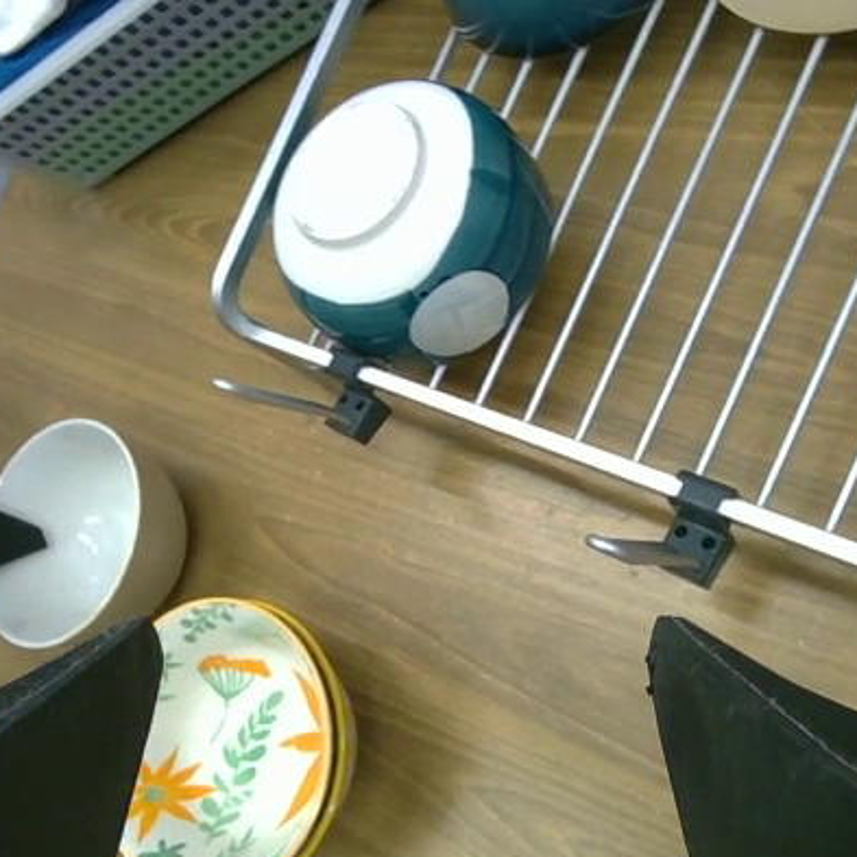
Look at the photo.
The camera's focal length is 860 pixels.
1. Along the approach vector, what's the offset from the TCP to the floral bowl at x=234, y=783?
About 3.2 in.
2. Which side of the fingers is the white bowl at x=107, y=511 on, and how far over?
6.9 in to the left.
3. Could you tell me how far to the left or right the floral bowl at x=234, y=783 is from the fingers?
3.4 in to the left.
4. What forward advance puts the fingertips level with the white bowl at x=107, y=511?
About 9.2 in.
